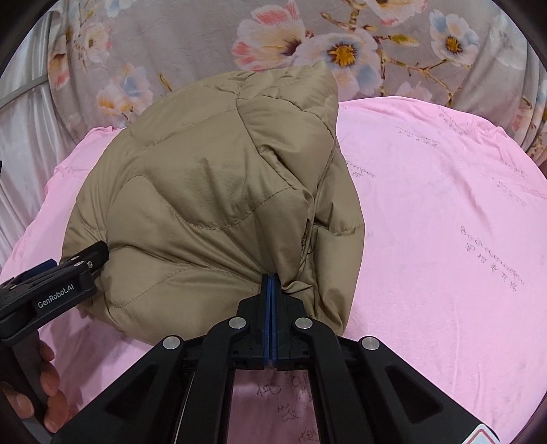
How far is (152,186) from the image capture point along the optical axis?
11.7 centimetres

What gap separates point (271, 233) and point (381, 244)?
0.113 m

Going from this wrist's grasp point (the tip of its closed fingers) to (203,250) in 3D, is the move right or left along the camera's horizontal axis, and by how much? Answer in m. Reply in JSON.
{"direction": "left", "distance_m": 0.040}

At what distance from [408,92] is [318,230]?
0.547 meters

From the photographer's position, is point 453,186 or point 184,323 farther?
point 453,186

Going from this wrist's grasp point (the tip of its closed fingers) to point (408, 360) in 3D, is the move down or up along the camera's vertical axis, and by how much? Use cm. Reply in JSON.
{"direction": "down", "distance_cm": 4.7}

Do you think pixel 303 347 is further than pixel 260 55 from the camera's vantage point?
No

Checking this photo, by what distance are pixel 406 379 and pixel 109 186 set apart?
0.723 ft

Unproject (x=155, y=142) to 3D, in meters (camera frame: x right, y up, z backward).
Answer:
(-0.091, 0.066, -0.133)

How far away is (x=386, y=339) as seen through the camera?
11.0 cm

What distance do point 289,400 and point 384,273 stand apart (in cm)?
11.3

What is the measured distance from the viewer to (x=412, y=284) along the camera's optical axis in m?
0.134

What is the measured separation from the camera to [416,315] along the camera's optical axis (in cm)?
11.6

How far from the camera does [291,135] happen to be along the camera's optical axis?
11.0cm

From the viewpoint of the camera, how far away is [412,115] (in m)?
0.378

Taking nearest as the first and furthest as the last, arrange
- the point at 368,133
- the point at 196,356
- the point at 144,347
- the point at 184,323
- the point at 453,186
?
the point at 196,356, the point at 184,323, the point at 144,347, the point at 453,186, the point at 368,133

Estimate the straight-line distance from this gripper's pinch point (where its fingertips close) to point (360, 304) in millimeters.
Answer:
60

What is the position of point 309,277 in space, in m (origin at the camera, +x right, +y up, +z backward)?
(0.018, -0.025, -0.110)

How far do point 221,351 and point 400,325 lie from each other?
0.388ft

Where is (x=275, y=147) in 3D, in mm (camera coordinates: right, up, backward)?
(0, 44, -107)

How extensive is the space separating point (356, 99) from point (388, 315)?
527mm

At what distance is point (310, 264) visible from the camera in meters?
0.112

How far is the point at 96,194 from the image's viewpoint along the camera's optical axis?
0.139 metres

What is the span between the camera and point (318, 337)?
0.068 m

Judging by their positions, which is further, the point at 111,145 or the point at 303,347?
the point at 111,145

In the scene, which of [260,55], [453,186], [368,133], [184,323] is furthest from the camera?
[260,55]

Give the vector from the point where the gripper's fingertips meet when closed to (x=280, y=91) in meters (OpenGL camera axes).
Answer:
(0.003, 0.140, -0.005)
